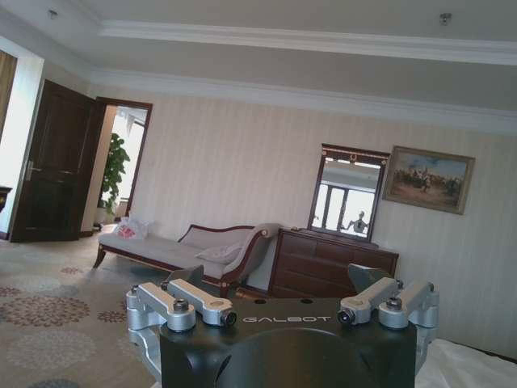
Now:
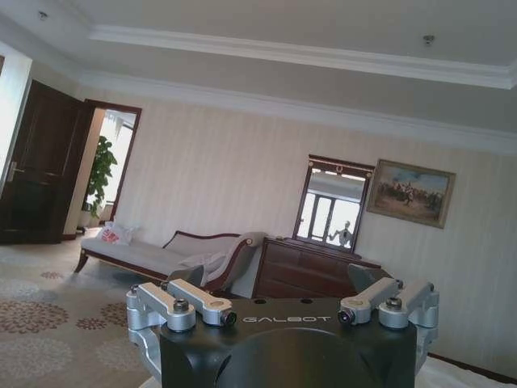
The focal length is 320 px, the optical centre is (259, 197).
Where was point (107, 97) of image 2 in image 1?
[117, 94]
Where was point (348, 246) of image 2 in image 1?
[364, 235]
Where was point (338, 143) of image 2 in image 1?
[351, 131]
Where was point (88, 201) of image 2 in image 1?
[103, 198]
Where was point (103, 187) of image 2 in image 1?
[117, 183]
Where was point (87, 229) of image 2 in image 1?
[103, 225]
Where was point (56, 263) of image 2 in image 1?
[75, 258]
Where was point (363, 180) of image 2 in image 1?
[378, 168]
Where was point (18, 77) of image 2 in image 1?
[31, 77]
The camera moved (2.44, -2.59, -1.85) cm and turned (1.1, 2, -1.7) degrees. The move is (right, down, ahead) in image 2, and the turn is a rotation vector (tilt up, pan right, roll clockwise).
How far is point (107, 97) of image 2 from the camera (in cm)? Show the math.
In image 1: (117, 94)
Lens distortion: small
Without the rotation = (117, 94) rotated by (-1.1, -2, 1.7) degrees = (107, 95)
Parallax in y = 95 − 97 = -2 px, too small to triangulate
Depth by eye ≈ 414.2 cm
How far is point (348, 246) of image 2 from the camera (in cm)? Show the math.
In image 1: (364, 235)
Lens distortion: small
Without the rotation = (364, 235) rotated by (-1.1, -2, 1.7) degrees = (351, 244)
Parallax in x = 351 − 348 = 3 px, too small to triangulate
Depth by eye ≈ 341.4 cm
